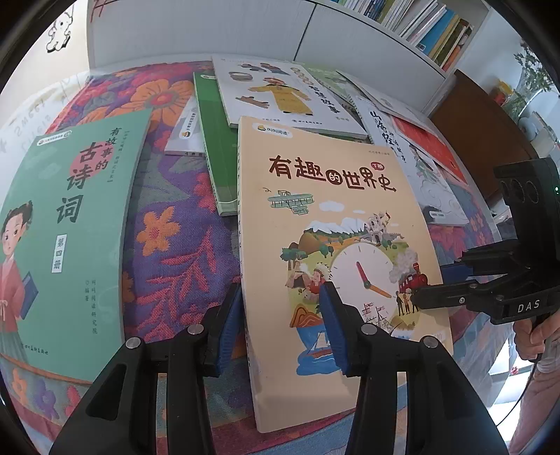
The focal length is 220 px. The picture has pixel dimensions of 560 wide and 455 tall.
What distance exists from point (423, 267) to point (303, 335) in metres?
0.118

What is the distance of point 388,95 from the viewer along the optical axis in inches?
18.75

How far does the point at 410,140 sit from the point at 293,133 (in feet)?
0.741

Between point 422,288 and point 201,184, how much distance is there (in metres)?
0.179

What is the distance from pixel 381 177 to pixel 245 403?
0.678 feet

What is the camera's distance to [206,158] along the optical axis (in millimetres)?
148

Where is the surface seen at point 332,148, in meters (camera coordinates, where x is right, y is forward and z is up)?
(0.050, 0.180, 0.077)

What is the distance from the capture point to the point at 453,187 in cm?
28.0

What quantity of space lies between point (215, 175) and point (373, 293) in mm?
134

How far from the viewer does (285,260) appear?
124mm

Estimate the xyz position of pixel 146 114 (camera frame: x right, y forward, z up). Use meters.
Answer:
(-0.123, 0.151, 0.111)

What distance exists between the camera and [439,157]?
299 mm

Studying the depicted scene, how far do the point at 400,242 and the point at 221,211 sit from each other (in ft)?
0.453

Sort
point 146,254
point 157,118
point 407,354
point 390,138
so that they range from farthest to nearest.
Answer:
1. point 390,138
2. point 157,118
3. point 146,254
4. point 407,354

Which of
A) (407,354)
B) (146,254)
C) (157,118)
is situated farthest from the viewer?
(157,118)

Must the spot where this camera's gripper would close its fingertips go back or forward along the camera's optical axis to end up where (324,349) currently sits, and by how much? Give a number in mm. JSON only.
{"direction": "back", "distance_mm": 22}

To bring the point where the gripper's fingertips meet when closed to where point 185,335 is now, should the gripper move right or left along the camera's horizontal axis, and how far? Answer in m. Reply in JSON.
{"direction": "left", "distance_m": 0.035}

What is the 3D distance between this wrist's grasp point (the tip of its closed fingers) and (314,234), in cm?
4.2

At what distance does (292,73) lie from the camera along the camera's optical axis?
0.908ft

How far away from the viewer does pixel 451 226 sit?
0.723 ft

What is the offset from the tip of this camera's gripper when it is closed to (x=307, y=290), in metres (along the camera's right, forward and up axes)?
(0.017, -0.010, 0.002)

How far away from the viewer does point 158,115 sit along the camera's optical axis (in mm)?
170

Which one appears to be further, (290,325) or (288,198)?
(288,198)

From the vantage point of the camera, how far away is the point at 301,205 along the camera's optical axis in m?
0.143

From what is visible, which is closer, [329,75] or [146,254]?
[146,254]

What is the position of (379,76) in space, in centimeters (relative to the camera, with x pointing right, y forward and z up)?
(27.9, 42.1, 42.7)

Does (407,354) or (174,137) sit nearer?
(407,354)
